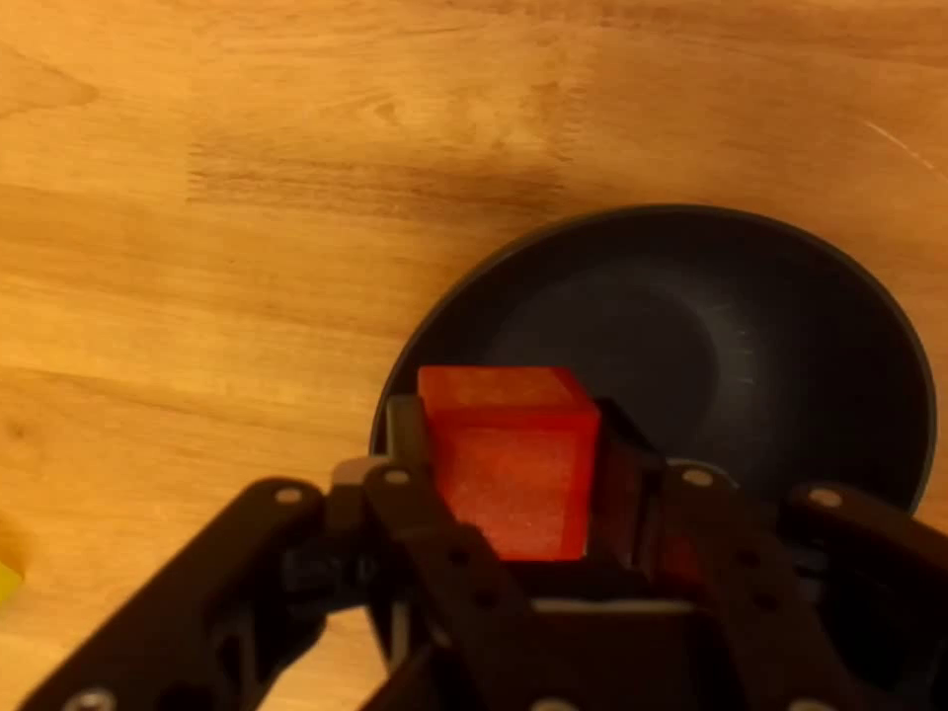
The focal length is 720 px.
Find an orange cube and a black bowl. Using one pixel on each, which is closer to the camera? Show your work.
Orange cube: at (510, 493), depth: about 15.4 cm
Black bowl: at (821, 326), depth: about 23.0 cm
Compare the depths: 15.4 < 23.0
Answer: orange cube
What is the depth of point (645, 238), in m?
0.24
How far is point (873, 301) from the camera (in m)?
0.20
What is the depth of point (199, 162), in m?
0.27
